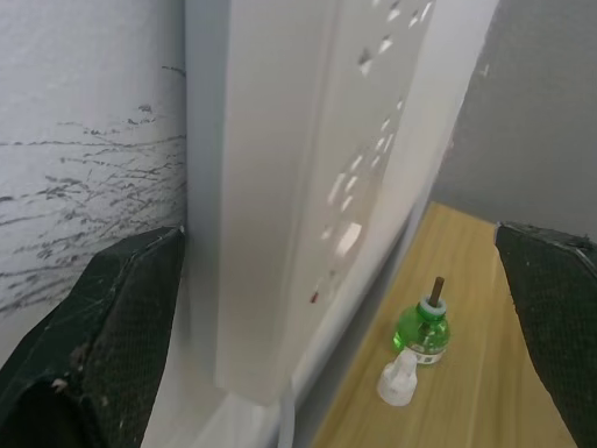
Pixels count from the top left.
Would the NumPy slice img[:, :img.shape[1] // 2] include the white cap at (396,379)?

no

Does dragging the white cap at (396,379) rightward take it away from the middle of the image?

yes

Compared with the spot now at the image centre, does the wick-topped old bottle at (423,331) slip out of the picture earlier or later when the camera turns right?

later

